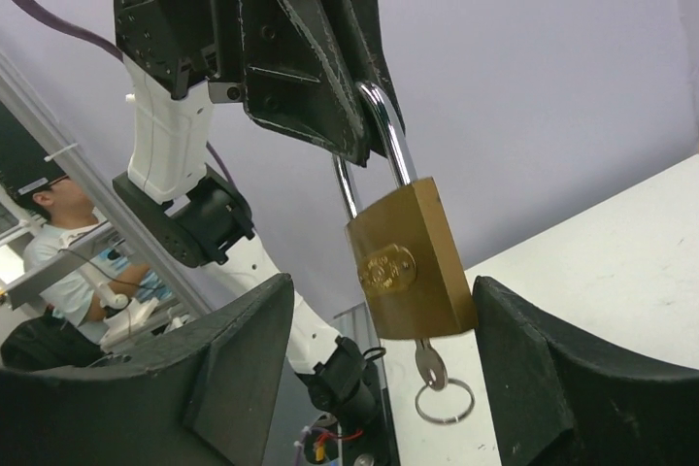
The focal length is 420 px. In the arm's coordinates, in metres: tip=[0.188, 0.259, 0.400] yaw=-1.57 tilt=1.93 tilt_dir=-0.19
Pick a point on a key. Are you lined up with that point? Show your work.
Key: at (428, 359)
Going straight down, the gripper lands at: (383, 286)
Gap right in the picture ~ 0.003 m
Gap up in the picture ~ -0.008 m
Picture right, in the arm's axes = (cos(yaw), sin(yaw)) = (cos(-1.57), sin(-1.57)) = (0.001, -1.000)
Picture up, in the arm's axes = (-sin(yaw), cos(yaw)) = (1.000, 0.001)
Move = gap right * picture right + gap up * picture up = 0.003 * (0.001, -1.000) + (-0.008) * (1.000, 0.001) = (-0.008, -0.003) m
New position = tip + move = (0.188, 0.259) + (-0.008, -0.003) = (0.180, 0.256) m
Length of the move = sqrt((-0.008)**2 + (-0.003)**2) = 0.009 m
Lined up (within 0.02 m)? 0.009 < 0.02, so yes
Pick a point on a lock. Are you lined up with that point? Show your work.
Lock: at (400, 237)
Going straight down, the gripper lands at: (383, 286)
Gap right in the picture ~ 0.014 m
Gap up in the picture ~ 0.000 m
Picture right, in the arm's axes = (cos(yaw), sin(yaw)) = (cos(-1.57), sin(-1.57)) = (0.001, -1.000)
Picture up, in the arm's axes = (-sin(yaw), cos(yaw)) = (1.000, 0.001)
Move = gap right * picture right + gap up * picture up = 0.014 * (0.001, -1.000) + 0.000 * (1.000, 0.001) = (0.000, -0.014) m
New position = tip + move = (0.188, 0.259) + (0.000, -0.014) = (0.188, 0.245) m
Length of the move = sqrt(0.000**2 + (-0.014)**2) = 0.014 m
Lined up (within 0.02 m)? 0.014 < 0.02, so yes
